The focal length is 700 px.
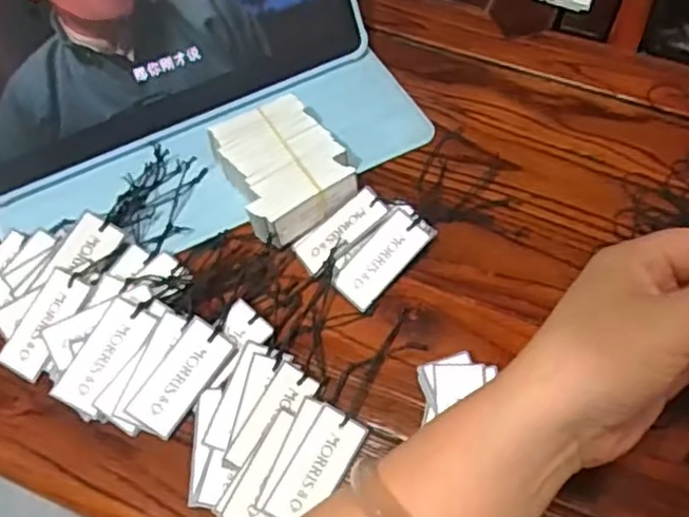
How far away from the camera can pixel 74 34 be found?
0.42m

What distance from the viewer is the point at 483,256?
0.40 meters

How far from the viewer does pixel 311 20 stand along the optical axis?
1.537ft

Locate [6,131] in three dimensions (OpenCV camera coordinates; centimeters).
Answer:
(-19.7, -7.5, 42.1)

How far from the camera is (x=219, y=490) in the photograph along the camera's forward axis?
1.061 ft

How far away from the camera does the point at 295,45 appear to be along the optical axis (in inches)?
18.49

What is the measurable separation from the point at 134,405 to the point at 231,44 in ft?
0.77

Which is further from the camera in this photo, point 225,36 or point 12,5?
point 225,36

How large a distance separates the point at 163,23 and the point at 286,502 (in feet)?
0.95

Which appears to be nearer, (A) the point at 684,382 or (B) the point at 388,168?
(A) the point at 684,382

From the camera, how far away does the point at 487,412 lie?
0.861 ft

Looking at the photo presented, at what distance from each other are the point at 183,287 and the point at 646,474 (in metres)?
0.26

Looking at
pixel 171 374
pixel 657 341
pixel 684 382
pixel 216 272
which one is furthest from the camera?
pixel 216 272

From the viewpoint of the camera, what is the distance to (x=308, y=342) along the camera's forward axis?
371 millimetres

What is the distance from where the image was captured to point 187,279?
1.284 ft

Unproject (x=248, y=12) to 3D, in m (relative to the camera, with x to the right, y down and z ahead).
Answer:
(-0.061, -0.157, 0.448)

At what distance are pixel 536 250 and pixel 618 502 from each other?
0.14 metres

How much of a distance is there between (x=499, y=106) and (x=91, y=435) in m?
0.32

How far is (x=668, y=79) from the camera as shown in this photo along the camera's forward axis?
1.542ft

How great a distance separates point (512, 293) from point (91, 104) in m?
0.28

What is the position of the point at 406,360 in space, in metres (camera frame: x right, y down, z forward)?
(0.033, 0.053, 0.363)

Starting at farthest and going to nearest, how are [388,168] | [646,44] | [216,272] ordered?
[646,44] → [388,168] → [216,272]

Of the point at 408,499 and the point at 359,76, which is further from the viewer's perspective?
the point at 359,76
